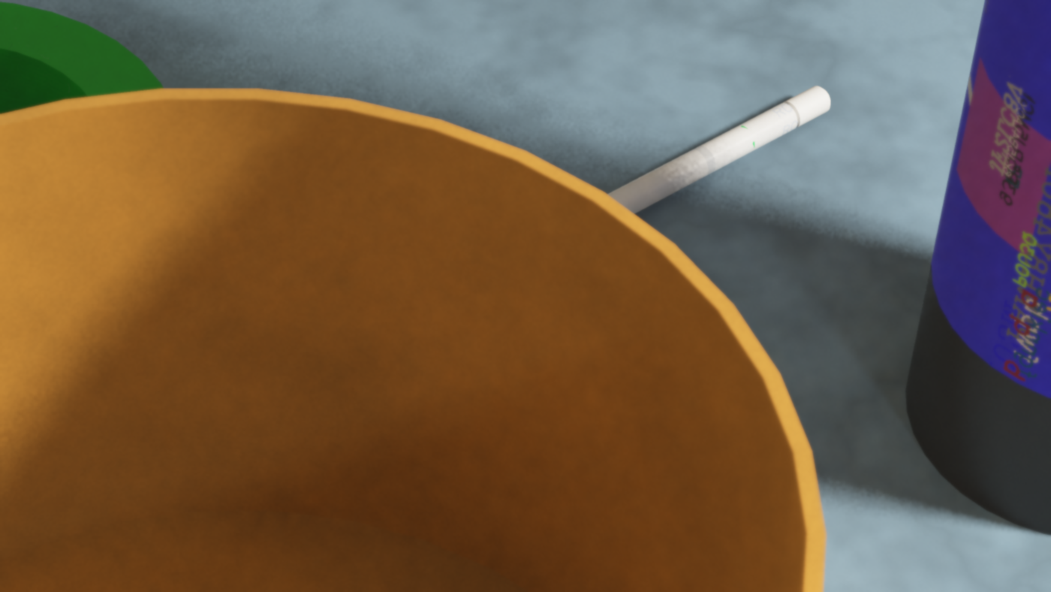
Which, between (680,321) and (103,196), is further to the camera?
(103,196)

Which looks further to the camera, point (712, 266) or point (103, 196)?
point (712, 266)

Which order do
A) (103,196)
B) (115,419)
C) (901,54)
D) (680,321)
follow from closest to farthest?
(680,321) < (103,196) < (115,419) < (901,54)

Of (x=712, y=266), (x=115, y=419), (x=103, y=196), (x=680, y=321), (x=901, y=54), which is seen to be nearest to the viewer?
(x=680, y=321)

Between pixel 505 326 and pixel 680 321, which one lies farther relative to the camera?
pixel 505 326

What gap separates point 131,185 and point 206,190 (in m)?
0.01

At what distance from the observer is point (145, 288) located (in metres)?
0.49

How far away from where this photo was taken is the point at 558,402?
48.7cm

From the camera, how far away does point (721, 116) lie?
0.65m

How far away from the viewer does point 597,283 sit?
46.0 centimetres

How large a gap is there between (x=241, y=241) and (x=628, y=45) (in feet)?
0.66

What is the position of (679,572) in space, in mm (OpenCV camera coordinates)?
(29, 52, 477)

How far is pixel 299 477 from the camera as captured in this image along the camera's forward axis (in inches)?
20.98

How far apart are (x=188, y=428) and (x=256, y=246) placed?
0.171 ft

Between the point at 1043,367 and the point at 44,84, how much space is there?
23.2cm

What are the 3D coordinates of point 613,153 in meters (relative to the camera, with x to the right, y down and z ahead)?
(0.022, -0.035, 0.634)

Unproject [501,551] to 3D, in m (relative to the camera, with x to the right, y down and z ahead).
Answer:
(-0.005, 0.053, 0.526)

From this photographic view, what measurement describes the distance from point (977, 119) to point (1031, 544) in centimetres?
9.9

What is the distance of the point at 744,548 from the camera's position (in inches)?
17.40

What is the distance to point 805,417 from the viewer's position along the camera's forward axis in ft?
1.88

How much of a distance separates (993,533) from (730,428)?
0.13 m

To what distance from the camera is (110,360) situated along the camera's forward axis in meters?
0.51

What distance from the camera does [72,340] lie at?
498 mm
